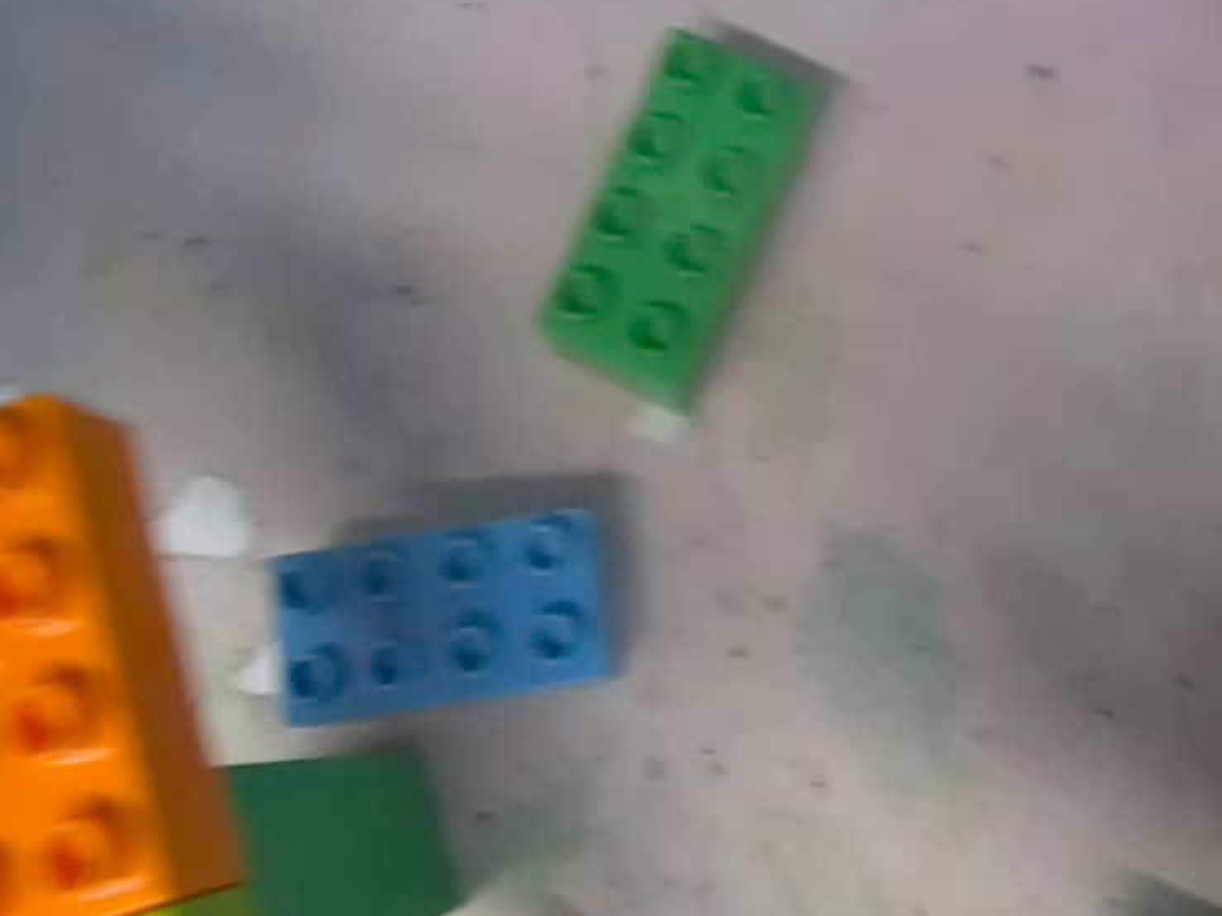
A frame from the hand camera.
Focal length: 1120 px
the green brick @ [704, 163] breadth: 34 millimetres
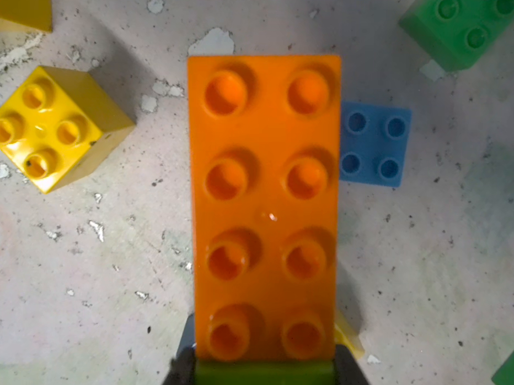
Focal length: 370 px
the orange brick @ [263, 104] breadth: 28 millimetres
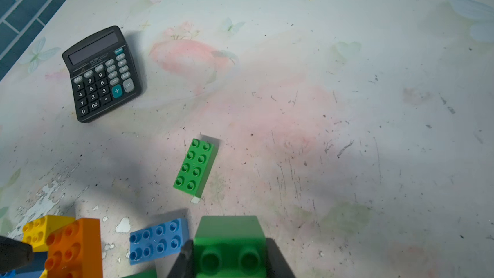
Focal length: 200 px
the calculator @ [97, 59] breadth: 126 millimetres
